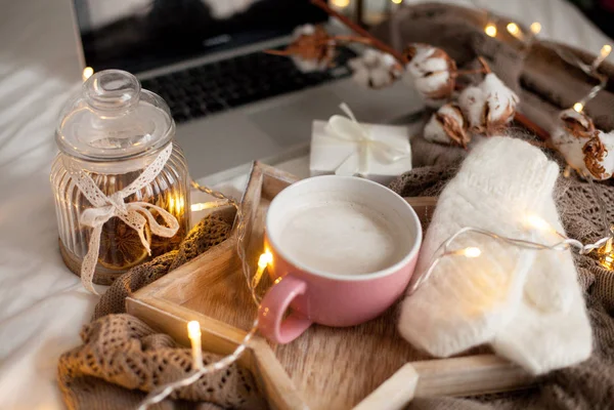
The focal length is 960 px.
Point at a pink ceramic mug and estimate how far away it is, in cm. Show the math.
Pixel: (324, 282)
Endpoints: (265, 335), (392, 192)
Apparent span = sqrt((392 - 265)^2 + (335 - 192)^2) = 191 px
True span: about 14.1 cm
Distance = focal length * true span / apparent span = 960 * 14.1 / 191 = 70.9 cm
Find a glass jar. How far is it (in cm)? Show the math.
Pixel: (115, 168)
Endpoints: (108, 283), (117, 70)
Apparent span = sqrt((117 - 108)^2 + (283 - 70)^2) = 213 px
True span: about 16.9 cm
Distance = focal length * true span / apparent span = 960 * 16.9 / 213 = 76.2 cm
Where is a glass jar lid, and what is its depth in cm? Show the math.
Pixel: (114, 119)
Endpoints: (57, 126), (170, 113)
Apparent span = sqrt((170 - 57)^2 + (126 - 113)^2) = 114 px
True span: about 8.9 cm
Distance = focal length * true span / apparent span = 960 * 8.9 / 114 = 74.9 cm
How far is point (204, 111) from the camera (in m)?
1.00
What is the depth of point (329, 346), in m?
0.72
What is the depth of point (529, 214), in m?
0.76
